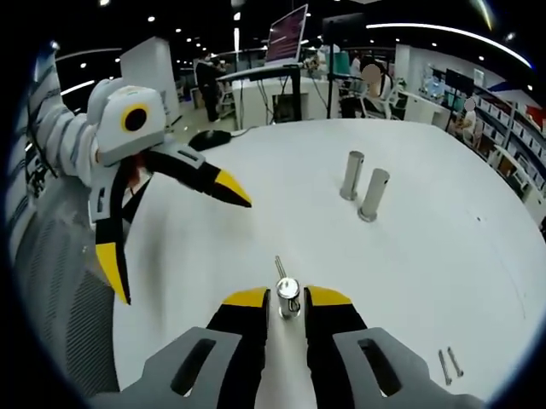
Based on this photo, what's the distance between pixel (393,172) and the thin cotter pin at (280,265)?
26.5 centimetres
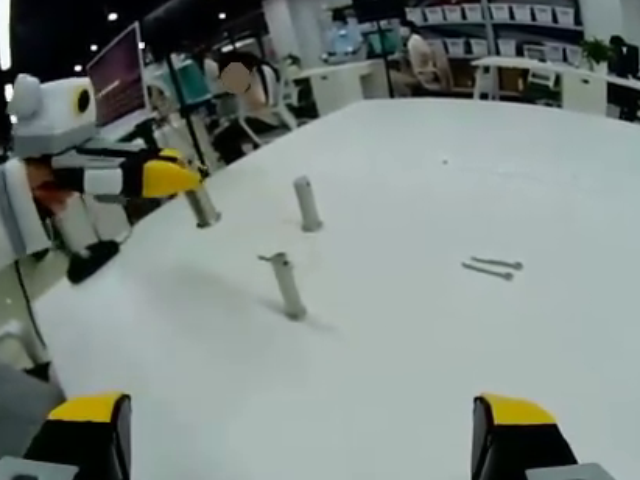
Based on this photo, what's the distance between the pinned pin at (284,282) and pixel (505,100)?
488.4 centimetres
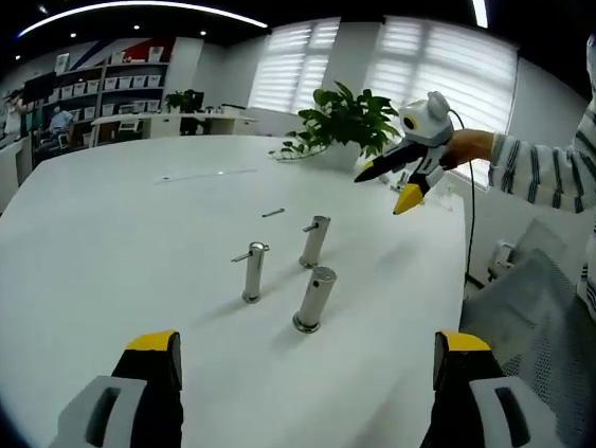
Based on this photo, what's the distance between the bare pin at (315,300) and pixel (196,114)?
331.4 centimetres
